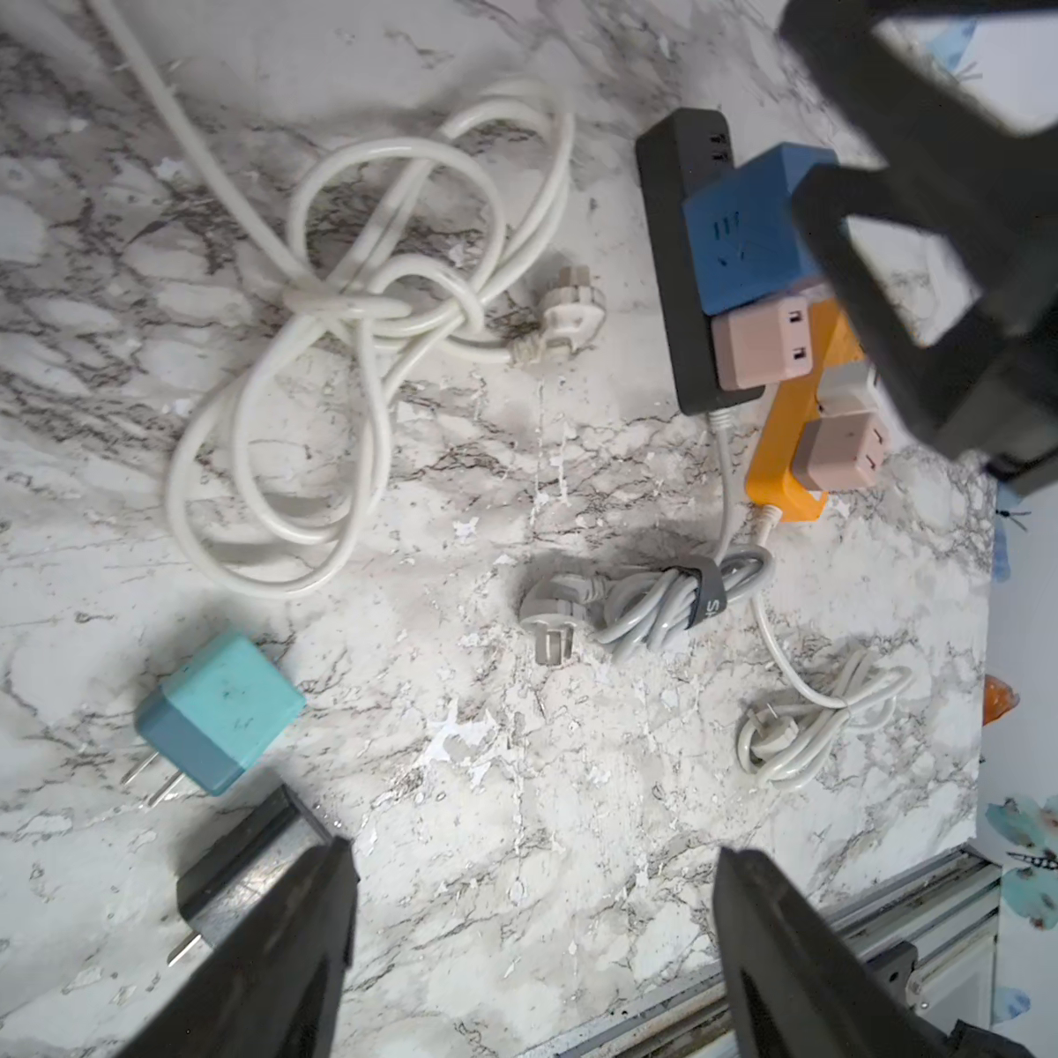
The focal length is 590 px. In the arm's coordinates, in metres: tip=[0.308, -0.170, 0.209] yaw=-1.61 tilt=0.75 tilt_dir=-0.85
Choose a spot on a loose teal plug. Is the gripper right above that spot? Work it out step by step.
Loose teal plug: at (216, 708)
Going straight down, the gripper lands at: (290, 682)
Offset right in the picture ≈ -0.027 m
Offset up in the picture ≈ -0.006 m
Picture right, in the arm's axes = (cos(yaw), sin(yaw)) = (cos(-1.61), sin(-1.61)) = (-0.039, -0.999)
Picture up, in the arm's axes = (-sin(yaw), cos(yaw)) = (0.999, -0.039)
Move = offset right · picture right + offset up · picture up = -0.027 · (-0.039, -0.999) + (-0.006) · (0.999, -0.039) = (-0.005, 0.027) m
Target = tip + move = (0.308, -0.170) + (-0.005, 0.027) = (0.303, -0.143) m
Length of the move = √((-0.005)² + 0.027²) = 0.027 m
Lined up (within 0.02 m)? 0.027 ≥ 0.02, so no
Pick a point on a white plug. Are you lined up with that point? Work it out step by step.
White plug: at (850, 389)
Going straight down, the gripper lands at: (290, 682)
Offset right in the picture ≈ 0.339 m
Offset up in the picture ≈ 0.148 m
Picture right, in the arm's axes = (cos(yaw), sin(yaw)) = (cos(-1.61), sin(-1.61)) = (-0.039, -0.999)
Picture up, in the arm's axes = (-sin(yaw), cos(yaw)) = (0.999, -0.039)
Move = offset right · picture right + offset up · picture up = 0.339 · (-0.039, -0.999) + 0.148 · (0.999, -0.039) = (0.135, -0.344) m
Target = tip + move = (0.308, -0.170) + (0.135, -0.344) = (0.443, -0.514) m
Length of the move = √(0.135² + (-0.344)²) = 0.370 m
Lined up (within 0.02 m)? 0.370 ≥ 0.02, so no
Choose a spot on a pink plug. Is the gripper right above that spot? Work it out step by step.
Pink plug: at (762, 353)
Going straight down, the gripper lands at: (290, 682)
Offset right in the picture ≈ 0.234 m
Offset up in the picture ≈ 0.150 m
Picture right, in the arm's axes = (cos(yaw), sin(yaw)) = (cos(-1.61), sin(-1.61)) = (-0.039, -0.999)
Picture up, in the arm's axes = (-sin(yaw), cos(yaw)) = (0.999, -0.039)
Move = offset right · picture right + offset up · picture up = 0.234 · (-0.039, -0.999) + 0.150 · (0.999, -0.039) = (0.141, -0.240) m
Target = tip + move = (0.308, -0.170) + (0.141, -0.240) = (0.449, -0.410) m
Length of the move = √(0.141² + (-0.240)²) = 0.278 m
Lined up (within 0.02 m)? 0.278 ≥ 0.02, so no
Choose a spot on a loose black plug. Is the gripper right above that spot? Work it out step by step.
Loose black plug: at (228, 878)
Going straight down, the gripper lands at: (290, 682)
Offset right in the picture ≈ -0.021 m
Offset up in the picture ≈ -0.068 m
Picture right, in the arm's axes = (cos(yaw), sin(yaw)) = (cos(-1.61), sin(-1.61)) = (-0.039, -0.999)
Picture up, in the arm's axes = (-sin(yaw), cos(yaw)) = (0.999, -0.039)
Move = offset right · picture right + offset up · picture up = -0.021 · (-0.039, -0.999) + (-0.068) · (0.999, -0.039) = (-0.067, 0.024) m
Target = tip + move = (0.308, -0.170) + (-0.067, 0.024) = (0.241, -0.146) m
Length of the move = √((-0.067)² + 0.024²) = 0.071 m
Lined up (within 0.02 m)? 0.071 ≥ 0.02, so no
